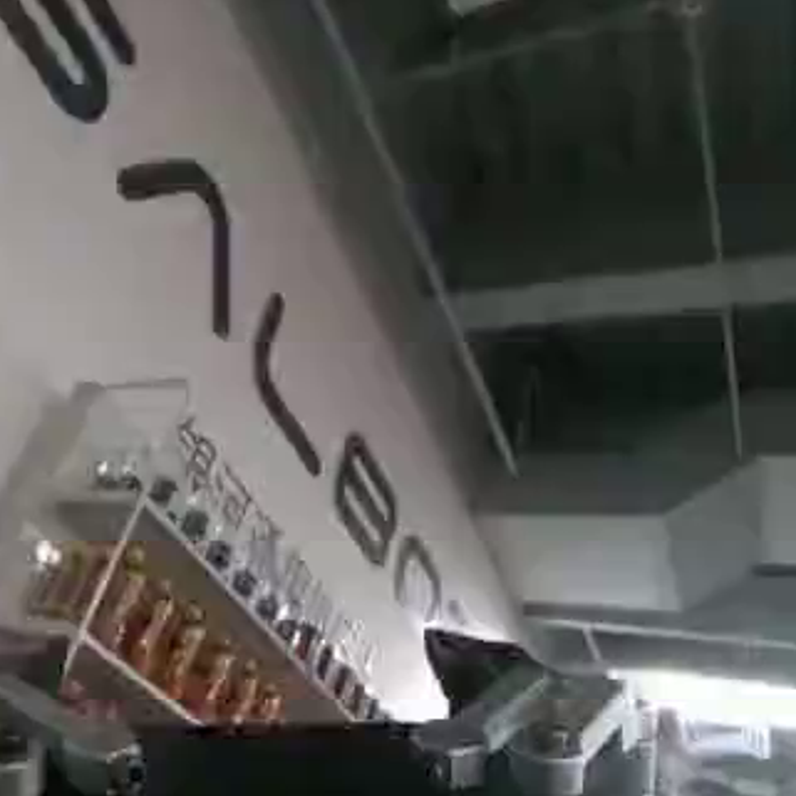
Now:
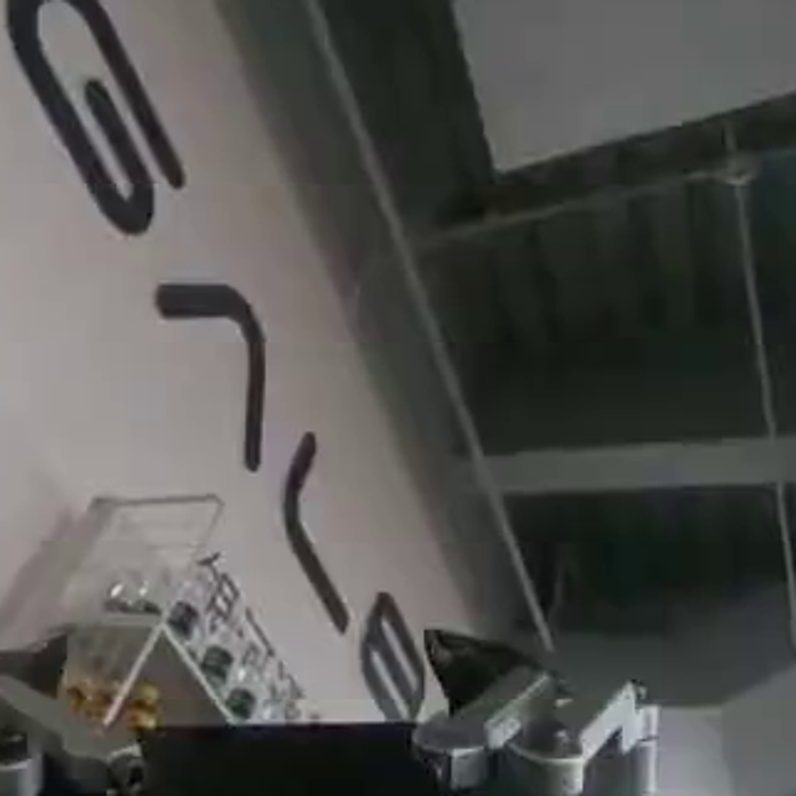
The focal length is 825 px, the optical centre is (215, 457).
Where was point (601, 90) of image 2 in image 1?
out of view
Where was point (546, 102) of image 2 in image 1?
out of view
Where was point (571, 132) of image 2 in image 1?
out of view
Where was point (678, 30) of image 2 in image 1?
out of view
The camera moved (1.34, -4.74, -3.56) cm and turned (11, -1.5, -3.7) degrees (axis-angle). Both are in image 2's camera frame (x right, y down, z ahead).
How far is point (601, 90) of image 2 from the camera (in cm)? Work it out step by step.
Same point in image 1: out of view, so can't triangulate
Estimated depth ≈ 218.2 cm
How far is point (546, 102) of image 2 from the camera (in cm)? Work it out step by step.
Same point in image 1: out of view, so can't triangulate
Estimated depth ≈ 226.6 cm
